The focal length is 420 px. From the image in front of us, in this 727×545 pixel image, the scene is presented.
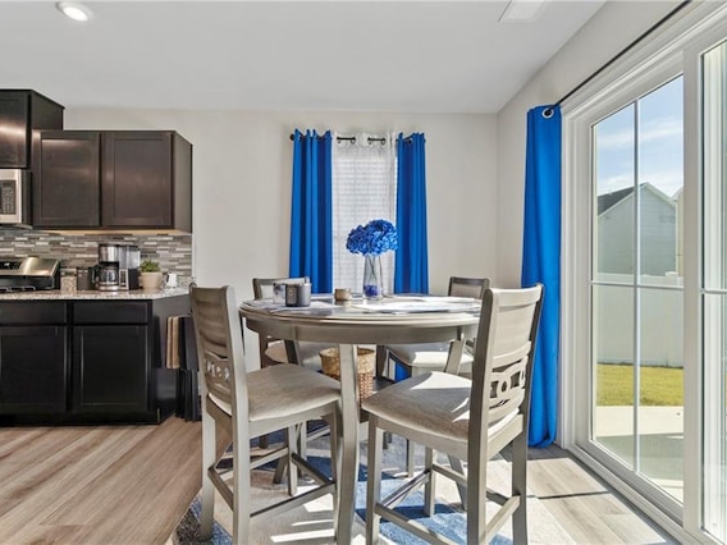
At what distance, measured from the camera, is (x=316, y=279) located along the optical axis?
11.4 feet

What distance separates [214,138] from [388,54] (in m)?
1.73

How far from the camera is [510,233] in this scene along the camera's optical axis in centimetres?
339

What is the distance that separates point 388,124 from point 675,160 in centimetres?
225

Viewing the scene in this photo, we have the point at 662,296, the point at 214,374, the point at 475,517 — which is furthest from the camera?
the point at 662,296

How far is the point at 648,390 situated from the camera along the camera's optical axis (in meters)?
2.08

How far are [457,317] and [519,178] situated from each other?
2119 mm

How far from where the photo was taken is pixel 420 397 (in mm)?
1495

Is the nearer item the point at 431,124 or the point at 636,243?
the point at 636,243

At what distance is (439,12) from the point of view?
7.11 feet

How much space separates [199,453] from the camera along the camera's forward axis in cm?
253

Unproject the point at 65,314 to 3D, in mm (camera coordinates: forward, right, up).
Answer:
(2927, -2063, -288)

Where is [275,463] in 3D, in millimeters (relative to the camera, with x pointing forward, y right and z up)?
(2403, -498, -1085)

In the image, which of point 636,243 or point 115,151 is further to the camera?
point 115,151

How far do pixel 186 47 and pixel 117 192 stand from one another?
50.4 inches

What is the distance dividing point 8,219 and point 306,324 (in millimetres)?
2926

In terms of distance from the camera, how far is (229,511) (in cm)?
193

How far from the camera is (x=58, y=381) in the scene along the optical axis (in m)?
2.92

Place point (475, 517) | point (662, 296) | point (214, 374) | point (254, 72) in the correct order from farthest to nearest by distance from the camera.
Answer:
point (254, 72) → point (662, 296) → point (214, 374) → point (475, 517)

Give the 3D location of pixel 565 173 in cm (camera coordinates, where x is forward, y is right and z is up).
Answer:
(256, 121, 60)

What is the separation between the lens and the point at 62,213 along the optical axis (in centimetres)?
317

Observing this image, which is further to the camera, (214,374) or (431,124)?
(431,124)

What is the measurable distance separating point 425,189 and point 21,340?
3200 mm
